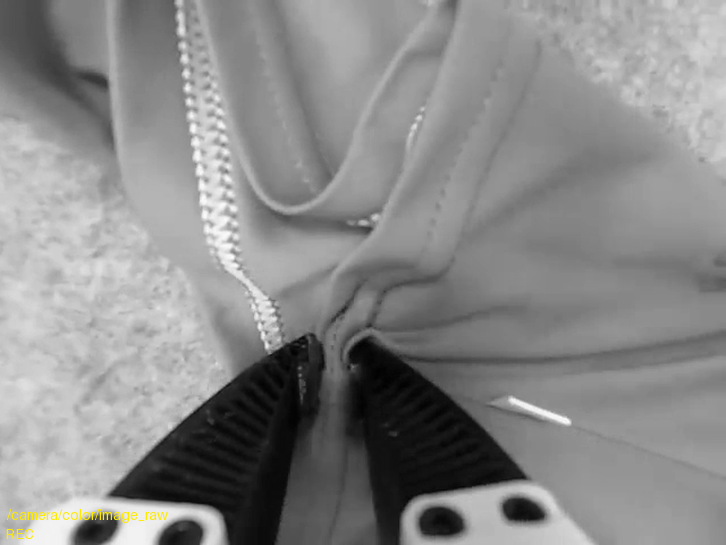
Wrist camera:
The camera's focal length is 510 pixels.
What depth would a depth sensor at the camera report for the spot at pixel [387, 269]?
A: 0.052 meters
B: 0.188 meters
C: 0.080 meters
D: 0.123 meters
D
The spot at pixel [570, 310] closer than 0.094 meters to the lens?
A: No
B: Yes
A
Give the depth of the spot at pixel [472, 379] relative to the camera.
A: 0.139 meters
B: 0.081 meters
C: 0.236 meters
A
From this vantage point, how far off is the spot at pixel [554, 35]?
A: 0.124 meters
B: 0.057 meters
A
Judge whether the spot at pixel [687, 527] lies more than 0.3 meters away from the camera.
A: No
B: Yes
A
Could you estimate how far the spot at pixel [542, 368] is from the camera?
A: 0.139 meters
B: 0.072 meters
A
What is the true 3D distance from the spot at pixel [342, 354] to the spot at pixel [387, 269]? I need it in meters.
0.024 meters.
